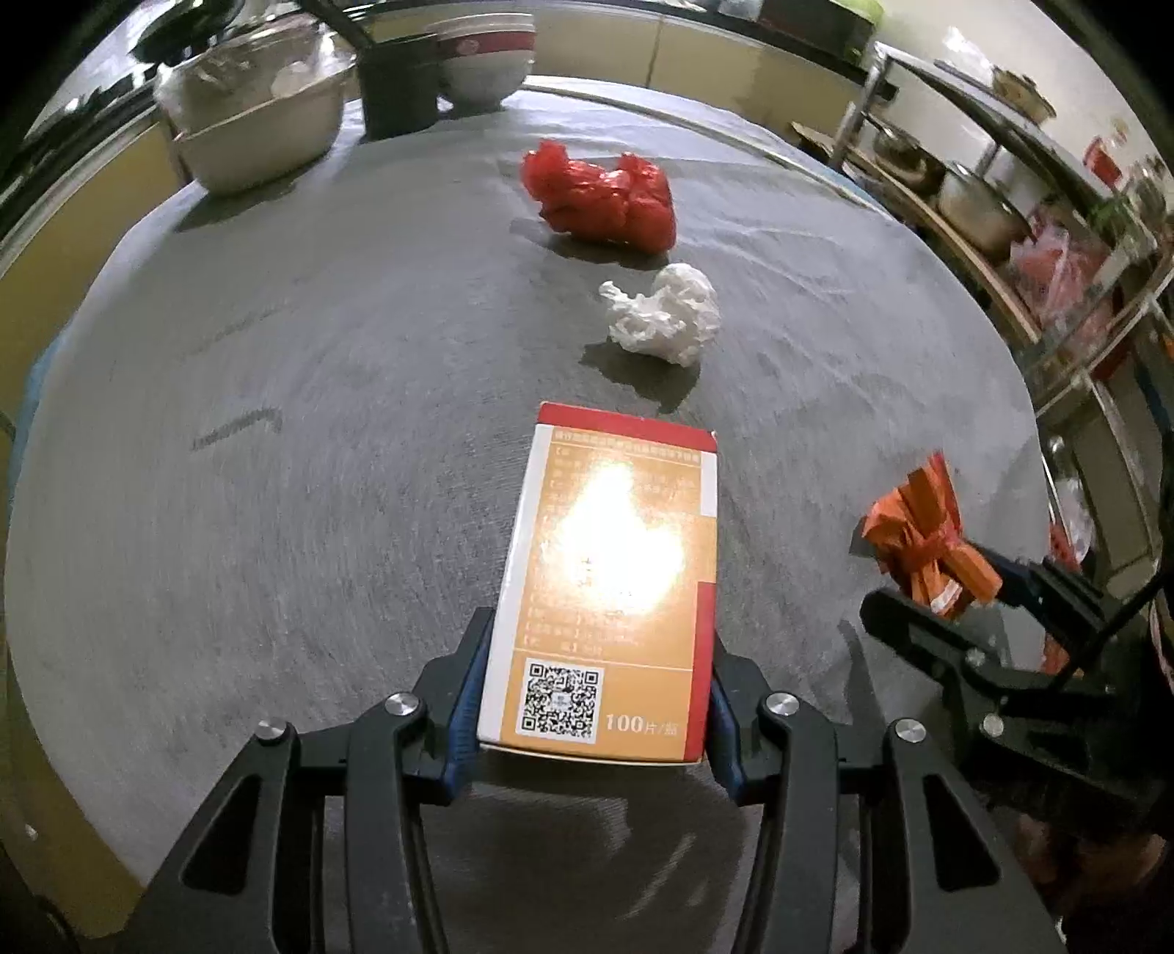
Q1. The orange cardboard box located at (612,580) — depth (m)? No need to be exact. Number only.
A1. 0.10

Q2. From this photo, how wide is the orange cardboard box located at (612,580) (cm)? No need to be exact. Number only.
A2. 5

